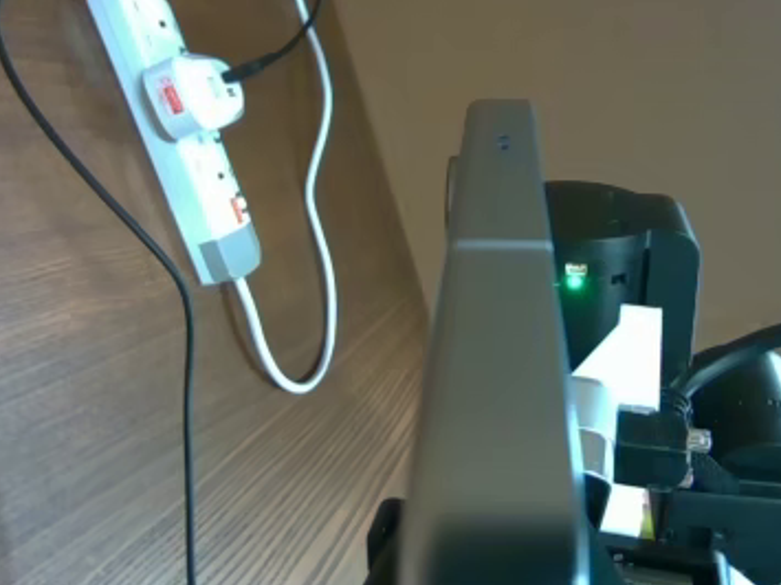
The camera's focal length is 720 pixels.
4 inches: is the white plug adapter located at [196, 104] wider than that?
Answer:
No
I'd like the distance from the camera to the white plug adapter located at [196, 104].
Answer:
17.4 inches
